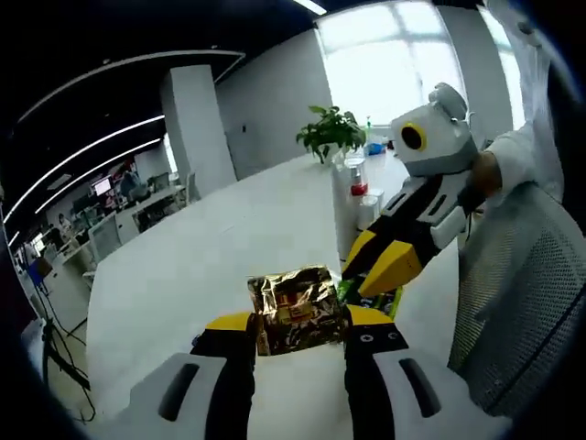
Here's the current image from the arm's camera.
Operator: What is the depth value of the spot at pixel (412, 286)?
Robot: 23.9 cm
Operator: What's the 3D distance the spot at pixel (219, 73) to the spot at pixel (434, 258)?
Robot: 448.1 cm
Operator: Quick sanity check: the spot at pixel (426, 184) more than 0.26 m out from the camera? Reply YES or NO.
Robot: NO
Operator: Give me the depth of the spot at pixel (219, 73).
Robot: 293.8 cm
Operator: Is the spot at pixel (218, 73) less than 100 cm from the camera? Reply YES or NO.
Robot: NO
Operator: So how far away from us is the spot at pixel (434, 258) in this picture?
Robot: 27.3 cm
